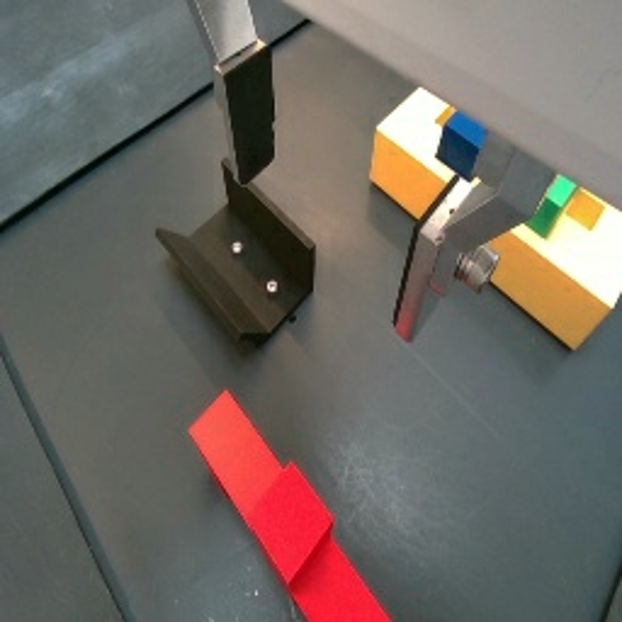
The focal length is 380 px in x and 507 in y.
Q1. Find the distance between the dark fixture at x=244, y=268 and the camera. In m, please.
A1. 0.363 m

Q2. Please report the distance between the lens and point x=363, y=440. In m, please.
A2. 0.299 m

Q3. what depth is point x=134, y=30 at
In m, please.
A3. 0.445 m

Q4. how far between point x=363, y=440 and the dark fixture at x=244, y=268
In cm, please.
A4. 16.3 cm

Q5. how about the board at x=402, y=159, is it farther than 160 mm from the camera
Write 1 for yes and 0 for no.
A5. 1

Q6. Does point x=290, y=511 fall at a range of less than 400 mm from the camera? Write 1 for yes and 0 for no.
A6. 1

